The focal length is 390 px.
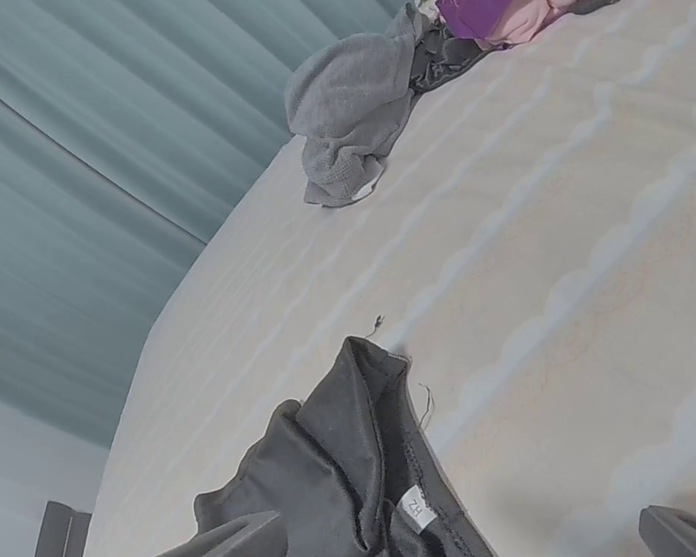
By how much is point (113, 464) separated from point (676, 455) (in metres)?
1.12

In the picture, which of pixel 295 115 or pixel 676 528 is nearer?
pixel 676 528

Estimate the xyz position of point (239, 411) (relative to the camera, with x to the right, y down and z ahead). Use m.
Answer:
(-0.103, 0.119, 0.352)

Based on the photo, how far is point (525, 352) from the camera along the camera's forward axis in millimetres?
149

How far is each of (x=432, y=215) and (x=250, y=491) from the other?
226 millimetres

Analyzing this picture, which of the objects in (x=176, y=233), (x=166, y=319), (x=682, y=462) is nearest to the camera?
(x=682, y=462)

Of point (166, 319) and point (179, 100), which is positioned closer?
point (166, 319)

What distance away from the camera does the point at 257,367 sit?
0.37 m

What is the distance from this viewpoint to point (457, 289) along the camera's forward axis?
20.7cm

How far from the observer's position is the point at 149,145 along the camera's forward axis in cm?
150.9

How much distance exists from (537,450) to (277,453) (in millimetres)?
162

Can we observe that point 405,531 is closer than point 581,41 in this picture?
Yes

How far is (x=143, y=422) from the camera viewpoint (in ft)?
2.40

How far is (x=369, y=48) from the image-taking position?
1.457 ft

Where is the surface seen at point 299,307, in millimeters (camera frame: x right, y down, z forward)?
(-45, 26, 365)

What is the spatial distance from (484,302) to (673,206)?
0.10m

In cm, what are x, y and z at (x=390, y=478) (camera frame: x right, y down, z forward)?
(1.6, 9.2, 16.5)

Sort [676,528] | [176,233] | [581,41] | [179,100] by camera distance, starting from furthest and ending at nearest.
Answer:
[176,233] → [179,100] → [581,41] → [676,528]

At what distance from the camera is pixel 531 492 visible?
0.11 m

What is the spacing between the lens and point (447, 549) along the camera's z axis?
0.12m

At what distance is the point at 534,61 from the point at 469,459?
323mm

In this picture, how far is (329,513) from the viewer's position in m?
0.17

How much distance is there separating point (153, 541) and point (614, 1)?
2.383ft
